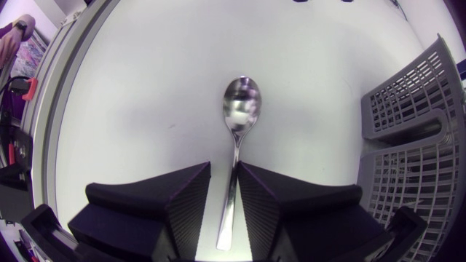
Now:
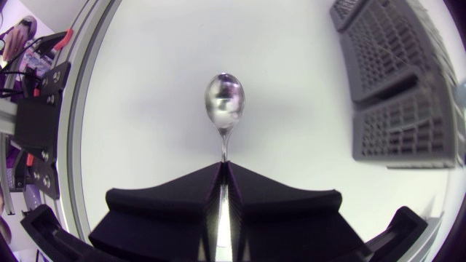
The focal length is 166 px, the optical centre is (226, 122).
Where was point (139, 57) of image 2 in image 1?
[98, 153]
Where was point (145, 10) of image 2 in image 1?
[111, 67]
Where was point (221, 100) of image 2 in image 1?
moved
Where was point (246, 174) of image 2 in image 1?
on the gripper
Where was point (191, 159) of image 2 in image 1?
out of view
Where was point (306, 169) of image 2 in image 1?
out of view
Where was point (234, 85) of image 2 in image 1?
moved
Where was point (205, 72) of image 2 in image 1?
hidden
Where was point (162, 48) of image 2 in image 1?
[121, 150]
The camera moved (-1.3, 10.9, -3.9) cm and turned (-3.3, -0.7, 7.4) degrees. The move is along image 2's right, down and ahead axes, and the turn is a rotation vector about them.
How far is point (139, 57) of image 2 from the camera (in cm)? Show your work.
Match in image 1: (98, 153)
Lens distortion: too large to triangulate
Depth ≈ 15.8 cm
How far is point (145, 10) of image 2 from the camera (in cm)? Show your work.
Match in image 1: (111, 67)
Lens distortion: too large to triangulate
Depth ≈ 17.4 cm
